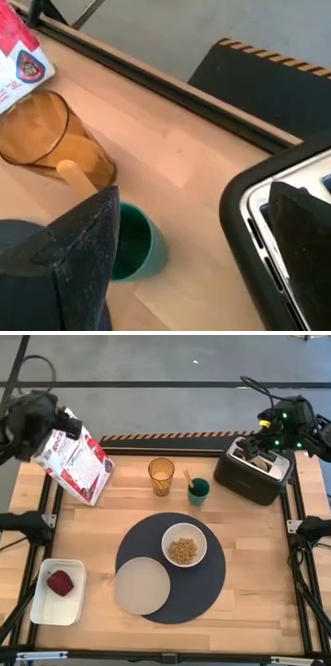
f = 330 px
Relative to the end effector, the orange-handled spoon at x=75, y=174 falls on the left.
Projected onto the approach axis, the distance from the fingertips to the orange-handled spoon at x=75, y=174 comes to 177 millimetres.
